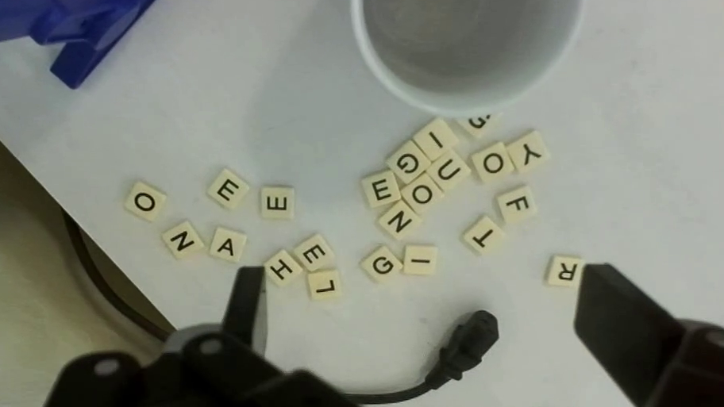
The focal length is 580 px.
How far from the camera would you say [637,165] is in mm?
333

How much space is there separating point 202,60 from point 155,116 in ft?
0.133

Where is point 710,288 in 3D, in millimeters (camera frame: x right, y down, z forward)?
(209, 51, 367)

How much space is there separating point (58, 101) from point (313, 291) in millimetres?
180

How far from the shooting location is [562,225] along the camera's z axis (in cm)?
34.6

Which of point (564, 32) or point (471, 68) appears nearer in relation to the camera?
point (564, 32)

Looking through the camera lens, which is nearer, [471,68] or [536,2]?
[536,2]

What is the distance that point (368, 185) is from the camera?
0.327 m

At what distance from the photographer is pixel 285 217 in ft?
1.096

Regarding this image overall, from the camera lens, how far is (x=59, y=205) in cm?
34.9

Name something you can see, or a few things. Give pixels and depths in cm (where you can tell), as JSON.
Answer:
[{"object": "blue game rack", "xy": [100, 28], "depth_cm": 25.7}, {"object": "white mug", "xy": [471, 11], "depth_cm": 29.0}, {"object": "black cable plug", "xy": [470, 341]}]

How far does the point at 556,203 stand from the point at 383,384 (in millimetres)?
161

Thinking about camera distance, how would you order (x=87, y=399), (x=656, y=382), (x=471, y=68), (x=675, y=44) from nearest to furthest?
(x=87, y=399) < (x=656, y=382) < (x=471, y=68) < (x=675, y=44)

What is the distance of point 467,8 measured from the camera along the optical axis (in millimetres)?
290

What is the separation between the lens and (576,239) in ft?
1.147

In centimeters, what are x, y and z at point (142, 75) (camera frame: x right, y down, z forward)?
(-11.7, -6.8, 30.2)

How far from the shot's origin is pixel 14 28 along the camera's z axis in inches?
7.47

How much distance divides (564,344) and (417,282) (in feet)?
0.349
